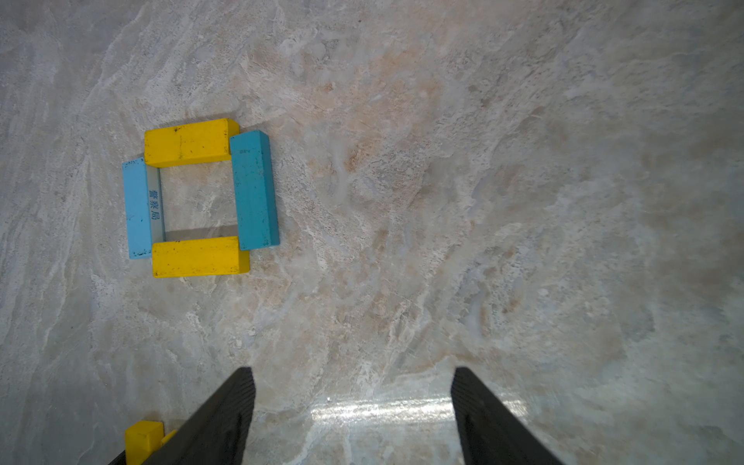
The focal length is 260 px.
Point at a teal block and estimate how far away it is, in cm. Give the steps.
Position in the image: (252, 173)
Opposite edges: (235, 191), (274, 188)
Span in pixels = √((274 − 235)² + (191 − 188)²) = 39 px
Physical span ≈ 3.2 cm
Distance = focal length × physical span ÷ span in pixels = 260 × 3.2 ÷ 39 = 21.3 cm
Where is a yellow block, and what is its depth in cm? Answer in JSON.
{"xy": [197, 142], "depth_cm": 22.7}
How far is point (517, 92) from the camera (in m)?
0.18
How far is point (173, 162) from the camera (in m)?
0.24
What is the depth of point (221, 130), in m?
0.22
